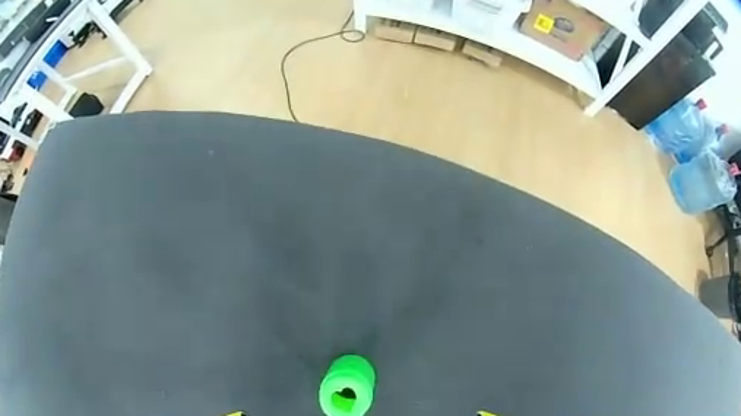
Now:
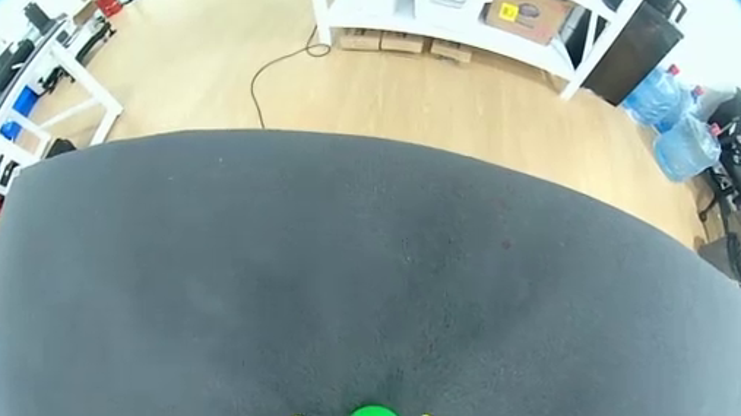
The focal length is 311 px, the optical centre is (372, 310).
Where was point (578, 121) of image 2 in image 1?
[598, 139]
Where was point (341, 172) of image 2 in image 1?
[353, 170]
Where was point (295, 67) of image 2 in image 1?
[328, 50]
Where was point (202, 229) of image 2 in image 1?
[235, 201]
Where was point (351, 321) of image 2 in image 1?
[346, 288]
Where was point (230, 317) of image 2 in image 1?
[251, 274]
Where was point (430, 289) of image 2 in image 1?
[411, 271]
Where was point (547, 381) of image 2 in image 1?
[501, 360]
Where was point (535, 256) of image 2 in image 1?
[504, 256]
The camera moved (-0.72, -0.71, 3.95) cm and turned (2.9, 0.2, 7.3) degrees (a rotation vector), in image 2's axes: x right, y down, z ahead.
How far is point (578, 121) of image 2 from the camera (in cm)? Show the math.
In image 1: (598, 139)
Lens distortion: too large to triangulate
Depth ≈ 86.9 cm
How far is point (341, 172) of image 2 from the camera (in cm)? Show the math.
In image 1: (353, 170)
Lens distortion: too large to triangulate
Depth ≈ 14.8 cm
